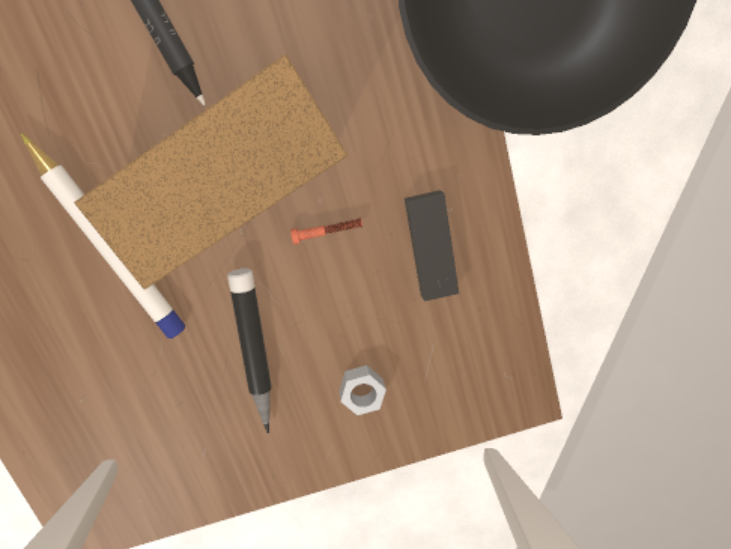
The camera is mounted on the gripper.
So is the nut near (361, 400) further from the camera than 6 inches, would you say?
yep
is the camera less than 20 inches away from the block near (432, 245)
yep
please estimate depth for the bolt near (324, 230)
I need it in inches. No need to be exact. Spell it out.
twelve inches
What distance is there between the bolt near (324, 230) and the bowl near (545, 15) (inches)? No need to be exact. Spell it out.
six inches
